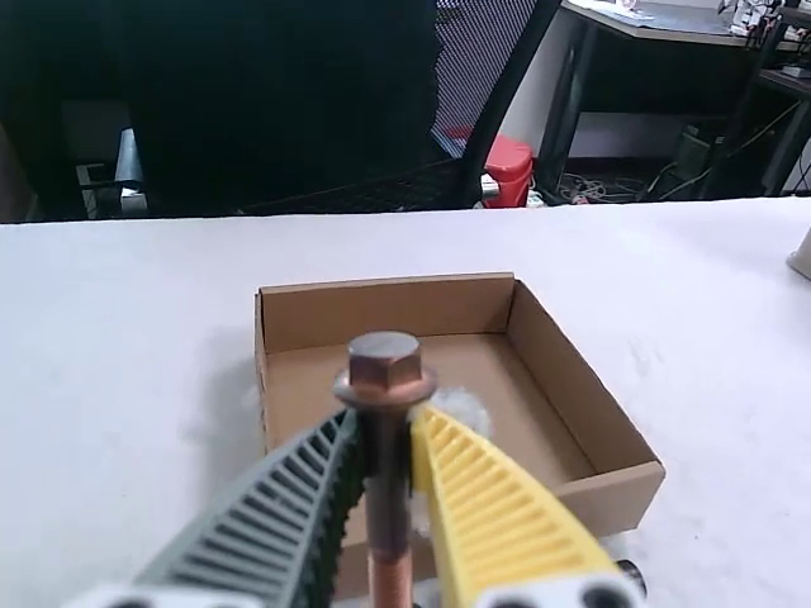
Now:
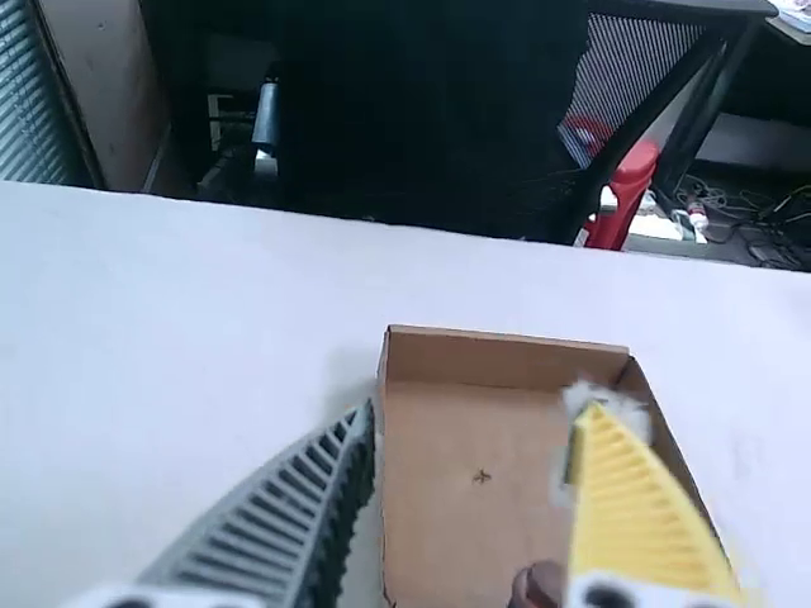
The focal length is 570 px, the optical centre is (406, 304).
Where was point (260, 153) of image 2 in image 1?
[126, 191]
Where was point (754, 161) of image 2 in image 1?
[621, 151]
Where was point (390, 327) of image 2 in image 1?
[262, 289]
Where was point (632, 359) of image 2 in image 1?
[519, 282]
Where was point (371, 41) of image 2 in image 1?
[215, 46]
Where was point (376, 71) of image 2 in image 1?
[227, 78]
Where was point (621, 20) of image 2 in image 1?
out of view
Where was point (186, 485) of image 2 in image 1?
[43, 494]
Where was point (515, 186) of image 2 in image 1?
[394, 180]
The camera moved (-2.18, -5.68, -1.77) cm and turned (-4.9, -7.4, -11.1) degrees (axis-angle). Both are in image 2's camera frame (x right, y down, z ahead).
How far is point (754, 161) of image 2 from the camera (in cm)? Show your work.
Same point in image 1: (621, 151)
Lens distortion: small
With the camera's turn undone = (621, 151) rotated by (4.9, 7.4, 11.1) degrees = (750, 142)
Parallax in y = 142 - 161 = -19 px
Pixels from centre = 142 - 304 = -162 px
Depth = (focal length · move down - pixels from centre · move ahead) / parallax = (570 · (-5.68) - (-162) · (-1.77)) / (-19) = (-3237.6 - 286.74) / (-19) = -3524.34 / (-19) = 185.5 cm
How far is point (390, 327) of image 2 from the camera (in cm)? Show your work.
Same point in image 1: (262, 289)
Lens distortion: small
With the camera's turn undone = (262, 289) rotated by (4.9, 7.4, 11.1) degrees = (347, 221)
Parallax in y = 221 - 327 = -106 px
Pixels from centre = 221 - 304 = -83 px
Depth = (focal length · move down - pixels from centre · move ahead) / parallax = (570 · (-5.68) - (-83) · (-1.77)) / (-106) = (-3237.6 - 146.91) / (-106) = -3384.51 / (-106) = 31.9 cm
